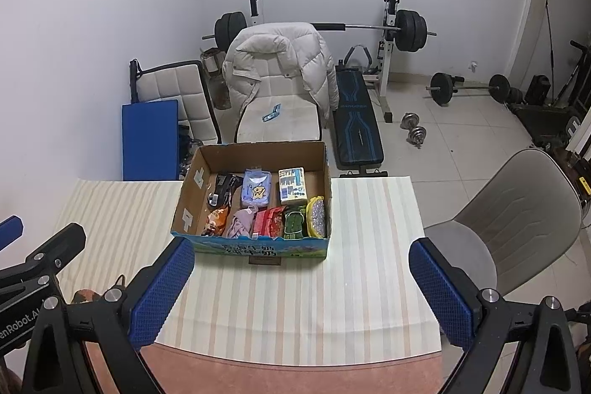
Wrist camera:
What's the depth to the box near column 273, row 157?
71.5 centimeters
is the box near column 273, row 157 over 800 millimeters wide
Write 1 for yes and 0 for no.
0
